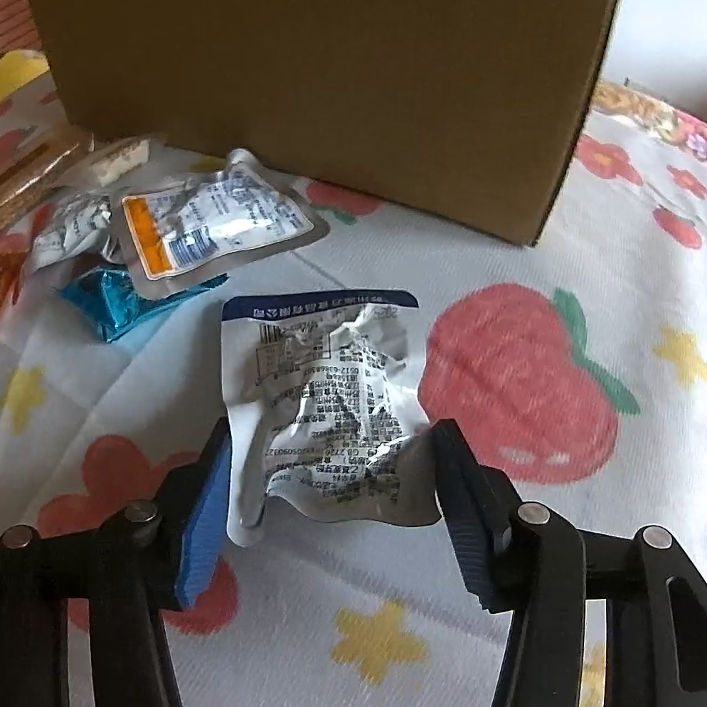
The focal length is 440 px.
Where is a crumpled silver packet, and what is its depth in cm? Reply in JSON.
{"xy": [326, 406], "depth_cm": 11.0}
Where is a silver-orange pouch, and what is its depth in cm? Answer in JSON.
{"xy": [213, 228], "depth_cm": 15.7}
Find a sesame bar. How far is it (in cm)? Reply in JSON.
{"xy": [20, 185], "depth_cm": 18.0}
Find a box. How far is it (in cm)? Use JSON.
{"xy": [333, 79], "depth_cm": 14.8}
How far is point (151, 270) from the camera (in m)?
0.141
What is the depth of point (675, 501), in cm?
10.4
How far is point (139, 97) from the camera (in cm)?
19.6
